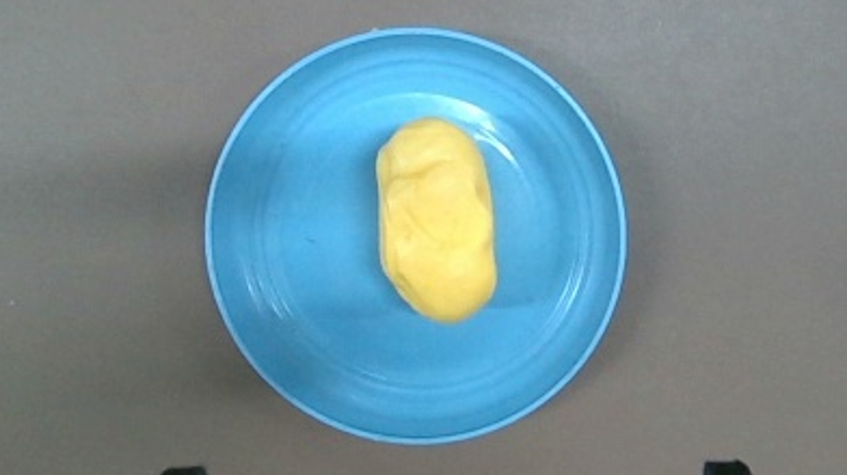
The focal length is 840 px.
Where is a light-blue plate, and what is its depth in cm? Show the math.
Pixel: (314, 311)
Endpoints: (268, 87), (564, 384)
Span in pixels = sqrt((564 - 268)**2 + (384 - 87)**2) = 419 px
Real span ~ 19.6 cm
Distance from the camera = focal length * real span / span in pixels = 840 * 19.6 / 419 = 39.3 cm
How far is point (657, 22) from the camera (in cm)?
40.3
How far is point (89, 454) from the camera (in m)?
0.42
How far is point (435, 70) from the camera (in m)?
0.39
